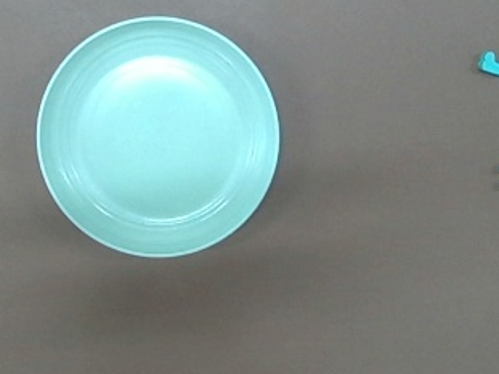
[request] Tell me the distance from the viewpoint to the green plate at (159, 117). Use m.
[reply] 0.521m
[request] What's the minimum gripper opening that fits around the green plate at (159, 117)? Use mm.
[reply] 195mm
